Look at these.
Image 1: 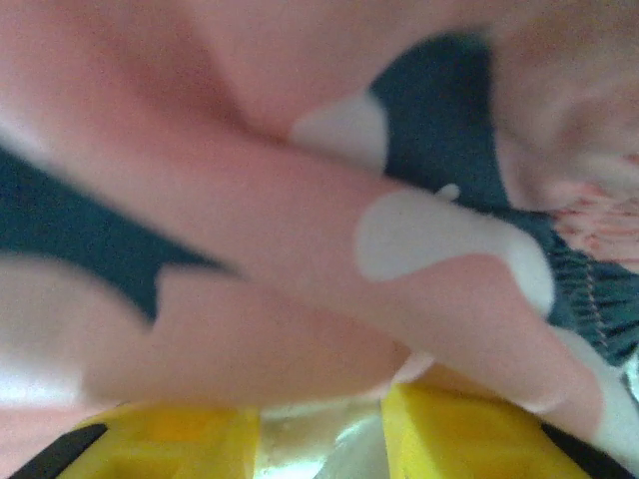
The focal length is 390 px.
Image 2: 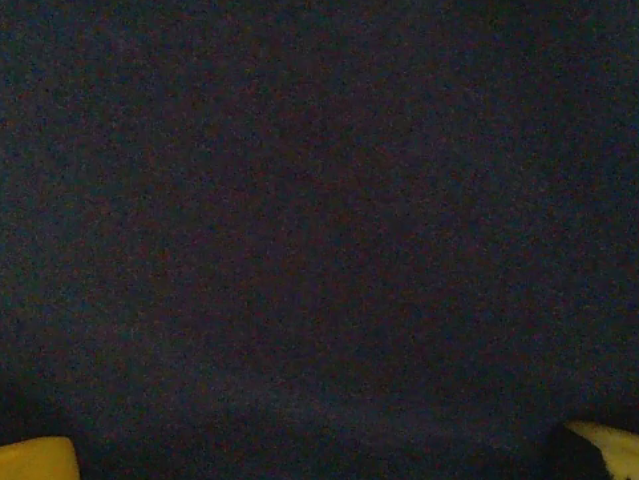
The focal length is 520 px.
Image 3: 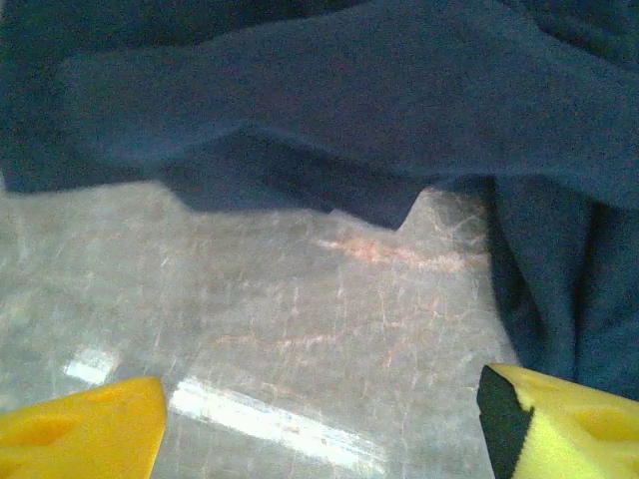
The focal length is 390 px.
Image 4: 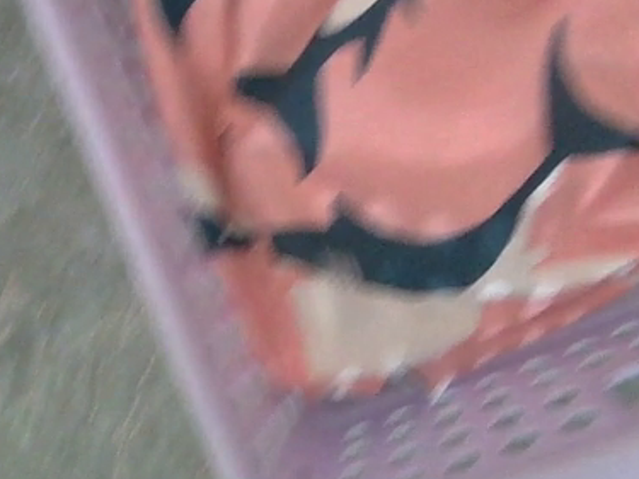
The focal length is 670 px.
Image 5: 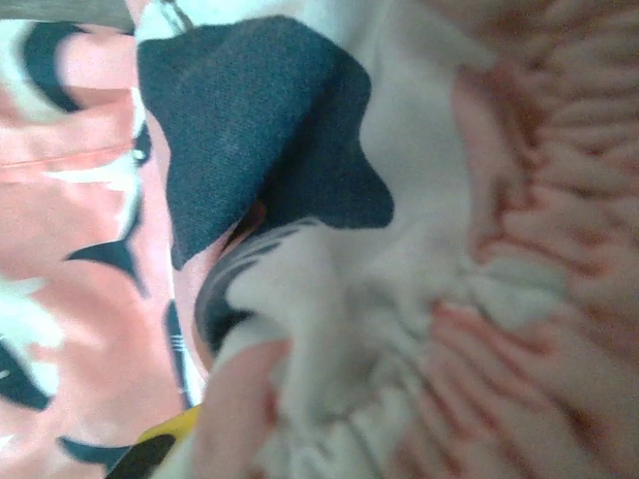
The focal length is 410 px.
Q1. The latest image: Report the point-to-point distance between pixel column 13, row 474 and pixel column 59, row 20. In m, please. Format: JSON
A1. {"value_m": 0.249}

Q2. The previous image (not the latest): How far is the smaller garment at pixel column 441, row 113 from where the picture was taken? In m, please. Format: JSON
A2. {"value_m": 0.164}

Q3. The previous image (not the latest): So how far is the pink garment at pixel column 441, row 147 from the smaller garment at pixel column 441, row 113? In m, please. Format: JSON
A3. {"value_m": 0.008}

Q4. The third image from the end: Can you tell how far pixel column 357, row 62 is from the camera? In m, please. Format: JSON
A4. {"value_m": 0.126}

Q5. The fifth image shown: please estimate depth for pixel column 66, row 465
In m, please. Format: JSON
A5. {"value_m": 0.223}

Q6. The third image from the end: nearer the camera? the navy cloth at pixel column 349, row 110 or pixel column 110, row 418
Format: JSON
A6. {"value": "pixel column 110, row 418"}

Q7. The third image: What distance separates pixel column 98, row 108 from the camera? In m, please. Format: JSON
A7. {"value_m": 0.126}

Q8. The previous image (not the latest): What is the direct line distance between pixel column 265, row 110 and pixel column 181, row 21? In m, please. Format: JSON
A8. {"value_m": 0.034}

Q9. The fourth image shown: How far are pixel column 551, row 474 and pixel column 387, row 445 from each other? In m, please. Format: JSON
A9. {"value_m": 0.055}

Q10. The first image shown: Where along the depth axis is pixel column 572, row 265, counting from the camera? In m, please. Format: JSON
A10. {"value_m": 0.077}

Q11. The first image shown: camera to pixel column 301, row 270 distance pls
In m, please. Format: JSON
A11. {"value_m": 0.063}

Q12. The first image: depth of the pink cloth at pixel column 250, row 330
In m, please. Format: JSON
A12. {"value_m": 0.069}

